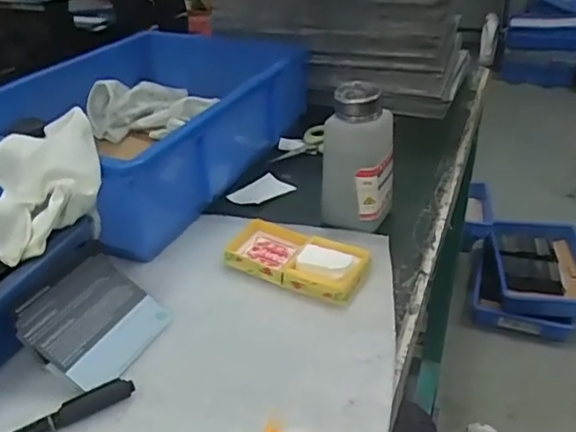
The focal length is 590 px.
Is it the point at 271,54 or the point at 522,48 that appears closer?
the point at 271,54

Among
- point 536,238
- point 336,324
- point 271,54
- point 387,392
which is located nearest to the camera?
point 387,392

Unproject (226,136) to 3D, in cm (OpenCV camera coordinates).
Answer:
(-6.5, -8.4, 62.7)

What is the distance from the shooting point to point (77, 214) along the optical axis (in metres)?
0.42

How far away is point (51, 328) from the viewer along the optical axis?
0.38 meters

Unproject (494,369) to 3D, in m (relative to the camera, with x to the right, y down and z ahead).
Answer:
(0.465, 0.347, 1.347)

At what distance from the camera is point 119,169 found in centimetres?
43.1

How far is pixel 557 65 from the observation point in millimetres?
2412

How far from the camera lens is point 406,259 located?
0.49m

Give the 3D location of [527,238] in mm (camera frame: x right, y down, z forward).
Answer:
(649, 62, 1616)

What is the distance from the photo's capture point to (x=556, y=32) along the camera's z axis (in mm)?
2386

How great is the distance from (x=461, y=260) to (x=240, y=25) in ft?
3.45

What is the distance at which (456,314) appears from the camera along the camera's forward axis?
5.419 feet

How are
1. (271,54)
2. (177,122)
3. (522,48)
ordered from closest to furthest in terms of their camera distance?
(177,122) < (271,54) < (522,48)

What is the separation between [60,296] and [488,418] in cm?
110.7

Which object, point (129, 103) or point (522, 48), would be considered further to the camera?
point (522, 48)

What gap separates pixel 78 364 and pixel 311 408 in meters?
0.15

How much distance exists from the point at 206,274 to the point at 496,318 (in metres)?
1.16

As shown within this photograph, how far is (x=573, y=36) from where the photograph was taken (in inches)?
94.58

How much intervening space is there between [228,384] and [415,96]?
46.4 centimetres

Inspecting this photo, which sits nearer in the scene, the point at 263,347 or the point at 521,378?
the point at 263,347

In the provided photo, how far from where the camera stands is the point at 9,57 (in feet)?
2.29

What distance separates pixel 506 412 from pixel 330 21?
97.6cm
